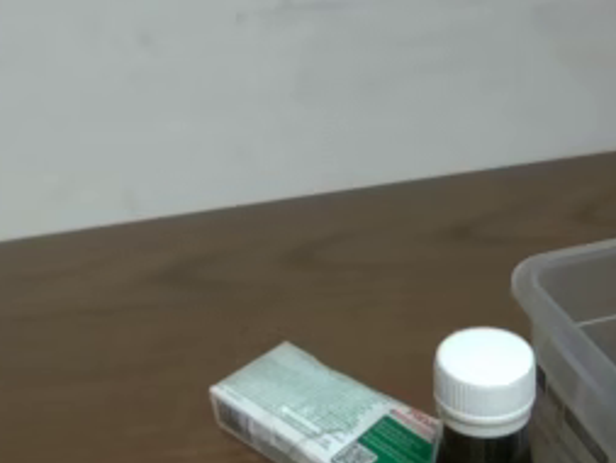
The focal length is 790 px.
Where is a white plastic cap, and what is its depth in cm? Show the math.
Pixel: (485, 361)
Edges: (484, 330), (484, 437)
Span in pixels = 437 - 330 = 107 px
Physical span ≈ 3.2 cm
Distance from the camera = focal length · physical span / span in pixels = 790 · 3.2 / 107 = 23.6 cm
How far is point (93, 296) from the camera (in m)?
0.52
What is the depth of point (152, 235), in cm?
59.8
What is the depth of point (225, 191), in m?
0.62
